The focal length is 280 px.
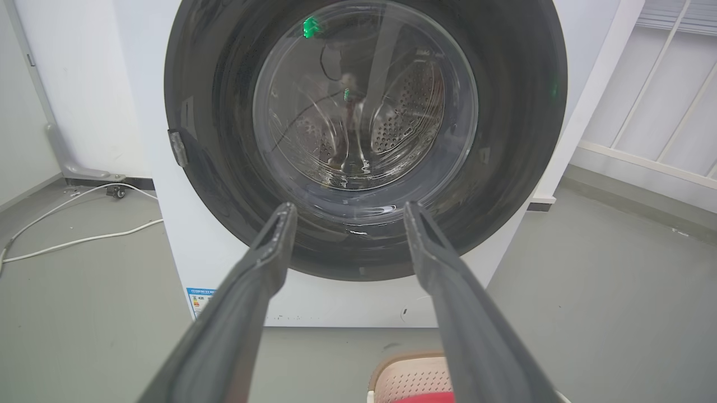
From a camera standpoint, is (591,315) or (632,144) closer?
(591,315)

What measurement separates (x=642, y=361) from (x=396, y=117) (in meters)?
0.866

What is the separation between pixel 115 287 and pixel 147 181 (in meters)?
0.544

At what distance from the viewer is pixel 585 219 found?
1.230 meters

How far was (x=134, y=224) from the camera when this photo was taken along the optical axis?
36.36 inches

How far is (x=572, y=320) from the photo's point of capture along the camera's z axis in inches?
29.19

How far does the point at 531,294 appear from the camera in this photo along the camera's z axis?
2.673ft

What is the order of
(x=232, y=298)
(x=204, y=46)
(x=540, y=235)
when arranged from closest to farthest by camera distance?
(x=232, y=298) → (x=204, y=46) → (x=540, y=235)

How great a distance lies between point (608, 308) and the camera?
785 millimetres

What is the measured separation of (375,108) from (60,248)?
104.5 cm

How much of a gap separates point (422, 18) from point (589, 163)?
69.11 inches

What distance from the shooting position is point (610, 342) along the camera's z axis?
685mm

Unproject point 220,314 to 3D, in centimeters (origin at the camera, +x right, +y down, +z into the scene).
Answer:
(-3.3, 2.9, 6.5)

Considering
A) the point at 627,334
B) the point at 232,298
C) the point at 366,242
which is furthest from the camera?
the point at 627,334

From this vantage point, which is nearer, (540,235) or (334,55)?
(334,55)

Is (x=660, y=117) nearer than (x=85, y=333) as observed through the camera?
No

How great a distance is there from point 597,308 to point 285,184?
0.960 m

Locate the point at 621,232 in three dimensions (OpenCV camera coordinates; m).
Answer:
(1.151, 0.172, 1.162)

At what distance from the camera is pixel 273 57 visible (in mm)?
349

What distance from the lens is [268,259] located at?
0.271 ft

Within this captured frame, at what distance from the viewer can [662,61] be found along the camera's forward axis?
1190mm

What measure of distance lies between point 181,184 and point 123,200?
2.948 feet

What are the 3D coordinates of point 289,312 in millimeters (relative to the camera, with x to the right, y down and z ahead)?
(-149, 261, 596)
